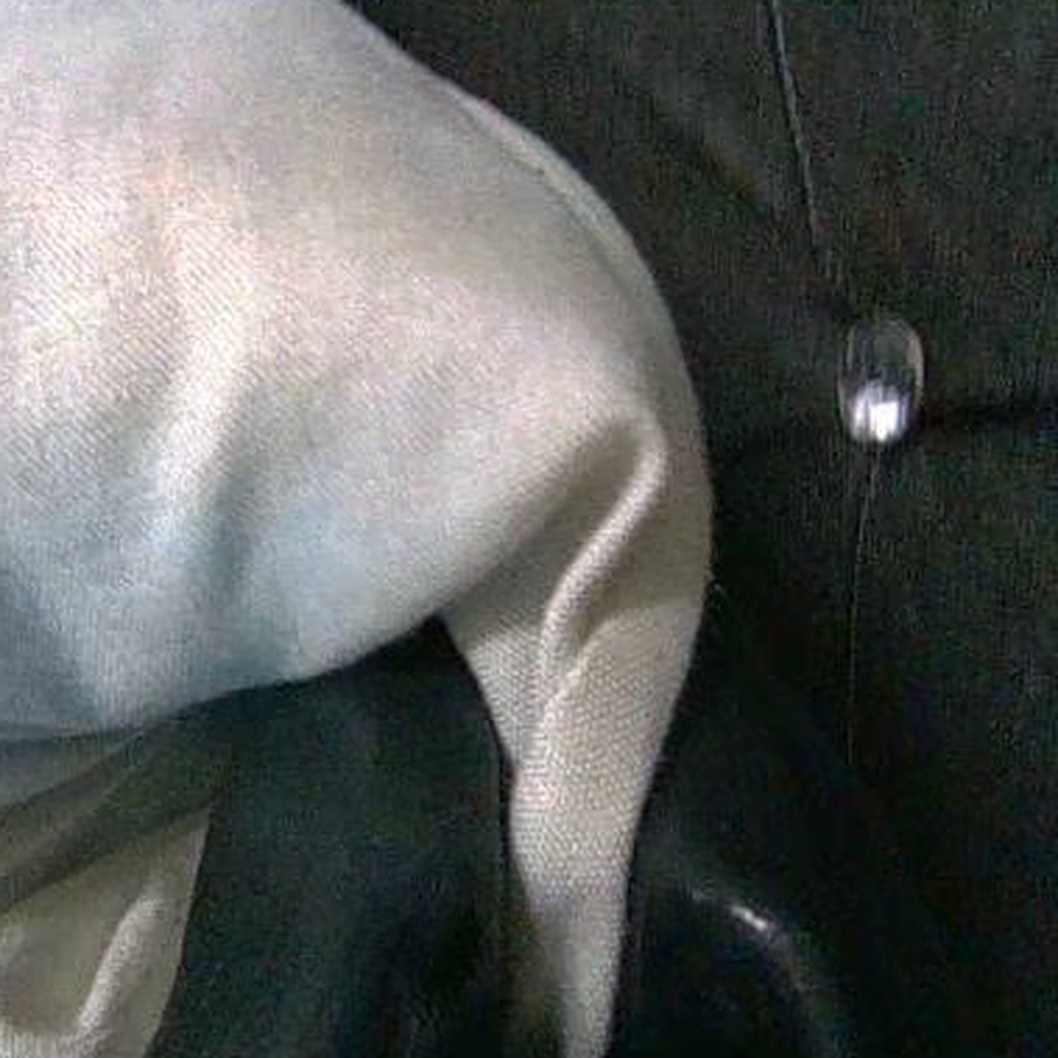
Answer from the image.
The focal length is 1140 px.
From the pillow at (48, 344) to the shiny button at (886, 355) it is 134 millimeters.
The actual length of the shiny button at (886, 355) is close to 19 millimeters.
